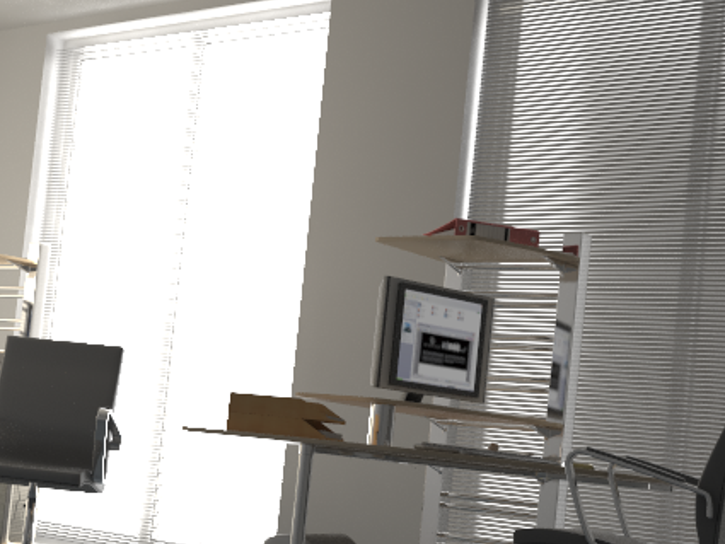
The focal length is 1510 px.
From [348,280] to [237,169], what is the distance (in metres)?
1.10

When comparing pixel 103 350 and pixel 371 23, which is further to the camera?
pixel 371 23

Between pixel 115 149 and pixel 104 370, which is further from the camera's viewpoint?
pixel 115 149

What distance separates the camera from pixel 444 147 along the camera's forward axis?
6.90 m

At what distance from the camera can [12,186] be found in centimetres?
854

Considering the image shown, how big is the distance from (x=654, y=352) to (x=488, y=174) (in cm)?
112

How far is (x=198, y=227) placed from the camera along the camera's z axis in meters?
7.80

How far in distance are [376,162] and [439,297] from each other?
6.40ft

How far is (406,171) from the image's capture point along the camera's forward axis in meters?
7.00

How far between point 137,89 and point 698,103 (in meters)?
3.15

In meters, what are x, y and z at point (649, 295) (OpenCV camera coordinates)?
(1.14, 0.10, 6.31)

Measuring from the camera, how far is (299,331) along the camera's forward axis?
7199 mm

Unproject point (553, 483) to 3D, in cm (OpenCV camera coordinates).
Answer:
(66, 74, 537)

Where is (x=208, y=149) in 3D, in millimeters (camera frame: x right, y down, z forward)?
(-790, -632, 7806)

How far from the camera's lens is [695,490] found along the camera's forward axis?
13.7 feet

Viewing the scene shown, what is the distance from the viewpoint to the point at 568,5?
675cm

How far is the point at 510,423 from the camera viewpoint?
5445 mm

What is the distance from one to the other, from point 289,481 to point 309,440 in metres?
2.80

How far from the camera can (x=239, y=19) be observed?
7923mm

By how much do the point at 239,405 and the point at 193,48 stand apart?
3.94 metres

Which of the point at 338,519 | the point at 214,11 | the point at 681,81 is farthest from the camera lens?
the point at 214,11

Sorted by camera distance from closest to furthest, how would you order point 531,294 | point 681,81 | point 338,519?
point 531,294, point 681,81, point 338,519
